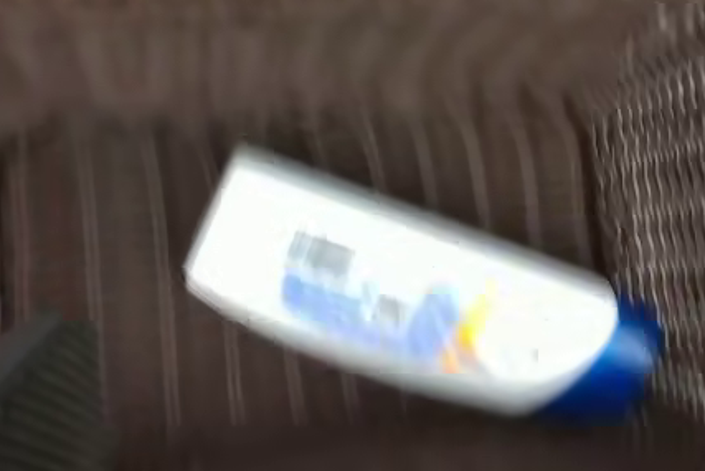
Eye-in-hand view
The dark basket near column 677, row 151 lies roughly 30.0 cm from the fingertips.
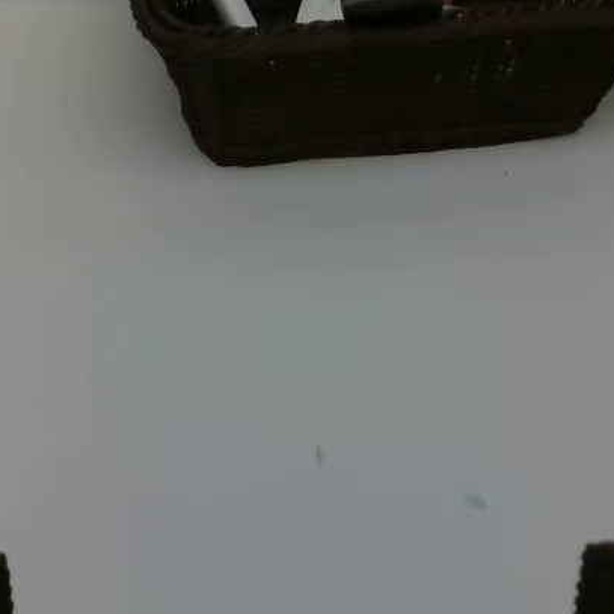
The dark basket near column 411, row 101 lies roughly 38.5 cm from the fingertips.
